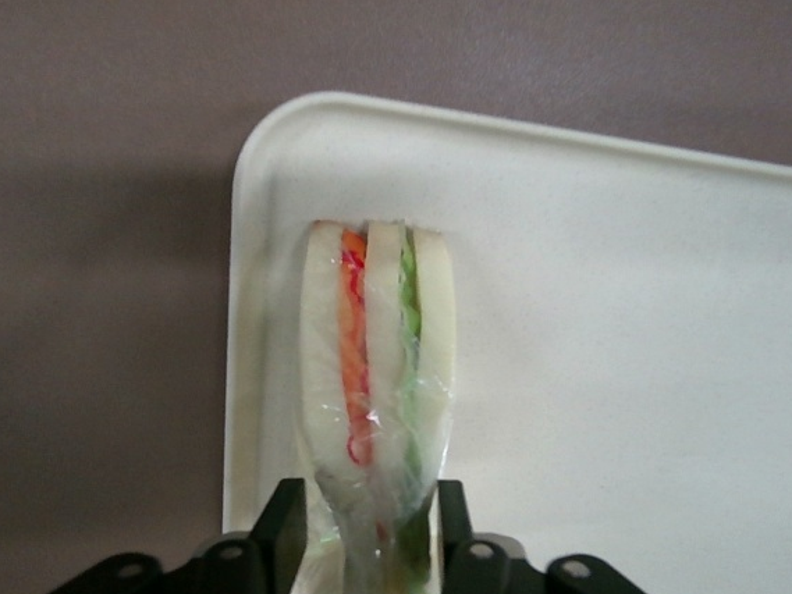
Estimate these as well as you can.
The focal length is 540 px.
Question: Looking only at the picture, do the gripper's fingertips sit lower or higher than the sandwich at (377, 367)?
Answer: The gripper's fingertips are lower in the picture.

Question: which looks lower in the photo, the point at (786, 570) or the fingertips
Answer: The point at (786, 570) is lower in the photo.

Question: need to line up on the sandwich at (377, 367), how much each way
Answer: Jog 0.002m to the right and 0.044m up.

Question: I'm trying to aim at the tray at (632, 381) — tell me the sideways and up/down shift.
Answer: Shift 0.105m to the right and 0.021m up.

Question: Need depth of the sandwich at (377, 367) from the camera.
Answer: About 0.152m.

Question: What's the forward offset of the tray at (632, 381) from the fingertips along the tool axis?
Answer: About 0.068m along the axis.

